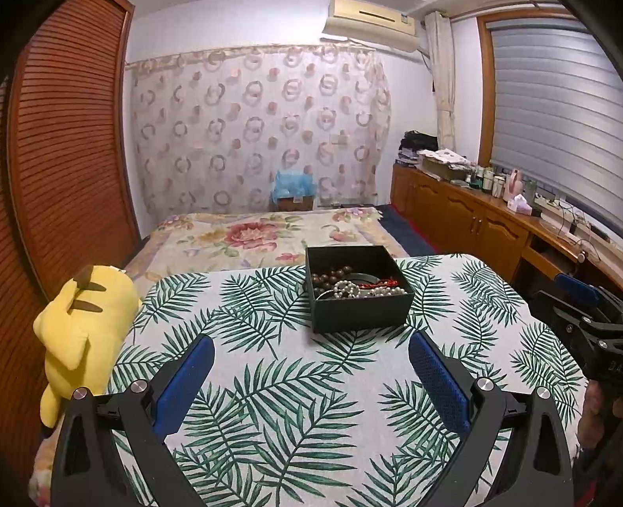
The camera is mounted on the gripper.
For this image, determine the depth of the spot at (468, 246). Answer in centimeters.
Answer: 138.2 cm
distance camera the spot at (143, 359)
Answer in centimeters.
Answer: 23.5 cm
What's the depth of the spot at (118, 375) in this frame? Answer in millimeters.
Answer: 202 mm
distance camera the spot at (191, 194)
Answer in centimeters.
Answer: 192.8 cm
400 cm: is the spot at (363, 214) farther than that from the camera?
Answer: Nope
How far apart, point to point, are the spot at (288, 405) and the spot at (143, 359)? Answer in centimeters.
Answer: 19.7 cm
